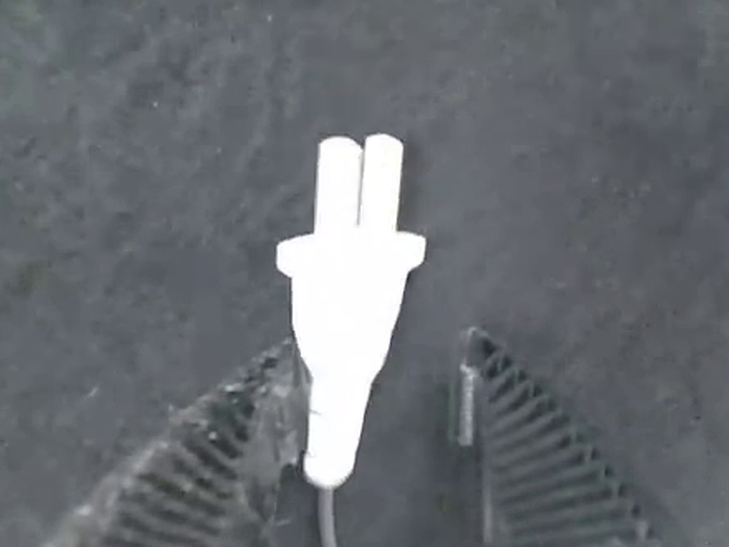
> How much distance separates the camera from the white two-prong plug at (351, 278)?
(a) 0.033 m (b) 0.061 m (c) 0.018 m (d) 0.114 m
(d) 0.114 m
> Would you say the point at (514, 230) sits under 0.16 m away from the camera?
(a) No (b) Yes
(b) Yes
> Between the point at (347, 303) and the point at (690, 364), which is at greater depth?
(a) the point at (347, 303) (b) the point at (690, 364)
(b) the point at (690, 364)
